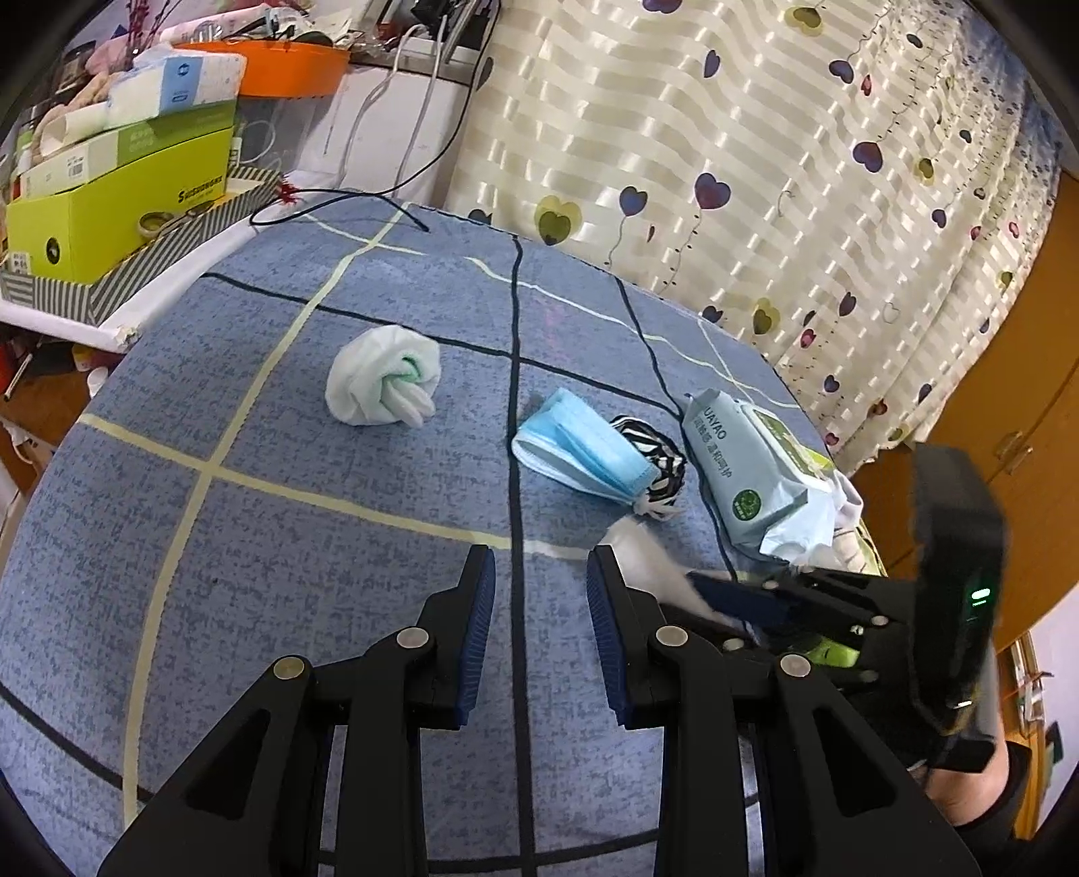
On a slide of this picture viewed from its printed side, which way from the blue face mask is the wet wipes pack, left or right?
right
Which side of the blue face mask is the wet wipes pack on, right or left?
right
